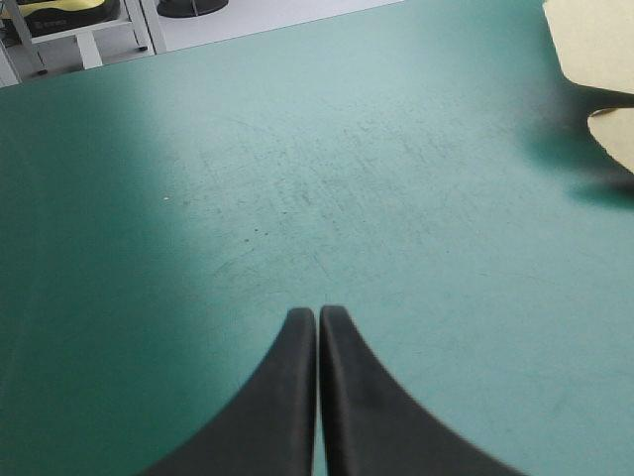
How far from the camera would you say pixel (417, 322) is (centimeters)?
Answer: about 31.9 cm
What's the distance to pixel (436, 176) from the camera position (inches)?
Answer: about 16.9 in
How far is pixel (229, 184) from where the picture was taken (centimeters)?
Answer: about 44.6 cm
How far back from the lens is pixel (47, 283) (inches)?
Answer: about 14.7 in
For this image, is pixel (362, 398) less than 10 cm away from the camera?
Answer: yes
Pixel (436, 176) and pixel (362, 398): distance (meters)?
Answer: about 0.371 m
